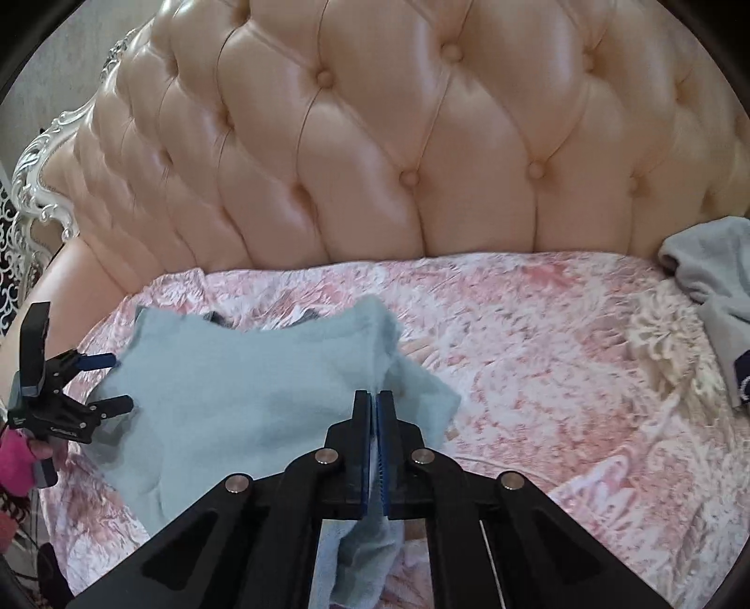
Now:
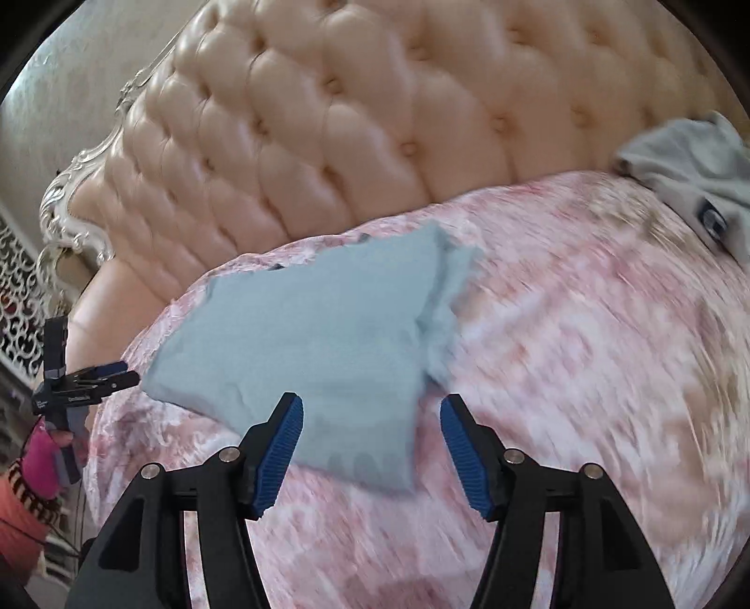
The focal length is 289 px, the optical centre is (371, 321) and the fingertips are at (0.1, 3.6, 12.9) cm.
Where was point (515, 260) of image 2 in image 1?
[513, 430]
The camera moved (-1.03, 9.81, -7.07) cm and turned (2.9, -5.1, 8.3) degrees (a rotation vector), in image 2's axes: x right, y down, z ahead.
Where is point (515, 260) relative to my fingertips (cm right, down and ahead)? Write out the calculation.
In image 1: (513, 430)
Lens distortion: too large to triangulate
Estimated depth ≈ 19.2 cm
Right of the camera ≈ 10.7 cm
Down from the camera ≈ -4.5 cm
From the fingertips = (right, down, depth) − fingertips = (10.7, -4.5, 19.2) − (0.1, 3.6, 12.9) = (10.6, -8.1, 6.3) cm
Is that point where the fingertips would close? no
